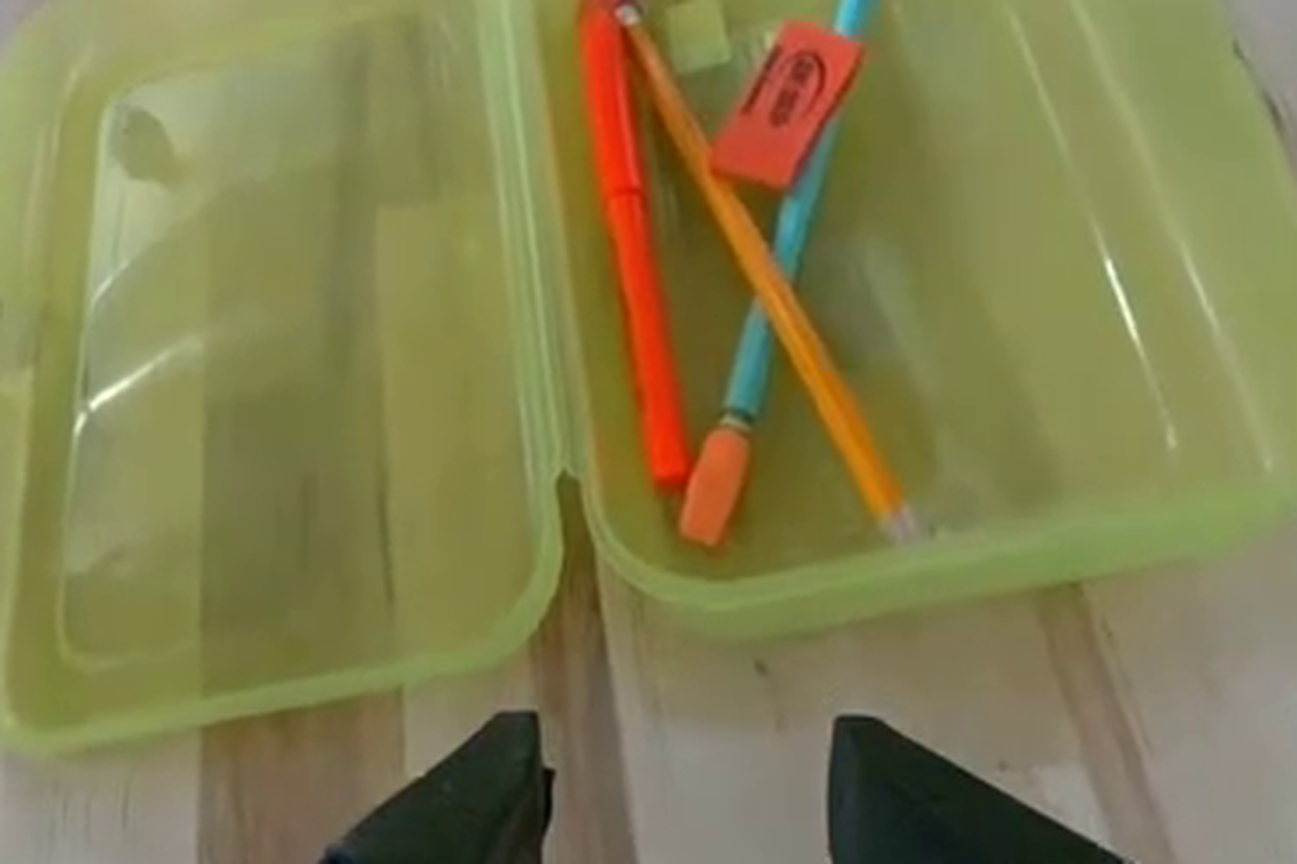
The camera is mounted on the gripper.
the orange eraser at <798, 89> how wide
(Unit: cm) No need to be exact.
2
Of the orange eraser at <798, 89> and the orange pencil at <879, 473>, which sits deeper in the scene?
orange eraser
